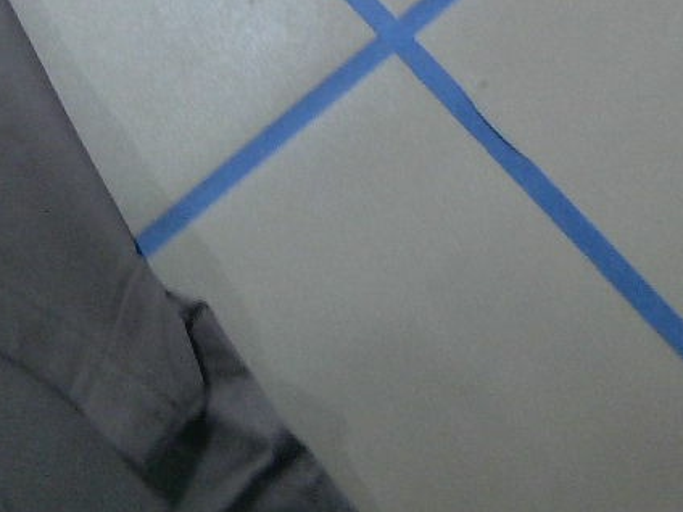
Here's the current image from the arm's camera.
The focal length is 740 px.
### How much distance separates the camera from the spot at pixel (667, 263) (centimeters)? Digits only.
27.2

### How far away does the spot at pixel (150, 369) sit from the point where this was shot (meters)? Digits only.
0.271

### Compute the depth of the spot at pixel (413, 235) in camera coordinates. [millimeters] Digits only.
280

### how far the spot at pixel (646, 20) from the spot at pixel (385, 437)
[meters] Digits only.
0.186

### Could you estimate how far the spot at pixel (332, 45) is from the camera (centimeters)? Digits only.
29.6

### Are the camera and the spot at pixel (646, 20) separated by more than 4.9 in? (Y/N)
Y

